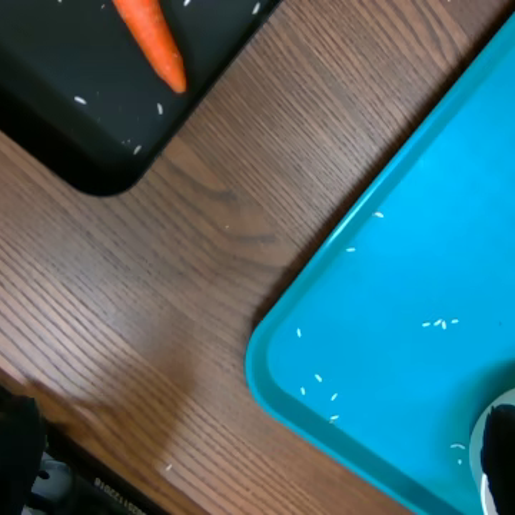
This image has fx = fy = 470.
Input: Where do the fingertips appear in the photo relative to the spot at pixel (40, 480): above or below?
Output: above
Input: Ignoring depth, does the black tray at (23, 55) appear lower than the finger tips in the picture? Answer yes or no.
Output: no
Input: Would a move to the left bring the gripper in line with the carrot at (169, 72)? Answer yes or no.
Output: yes
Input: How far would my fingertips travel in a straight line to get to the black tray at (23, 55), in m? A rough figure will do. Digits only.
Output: 0.26
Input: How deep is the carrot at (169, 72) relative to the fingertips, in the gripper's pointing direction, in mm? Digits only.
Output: 197
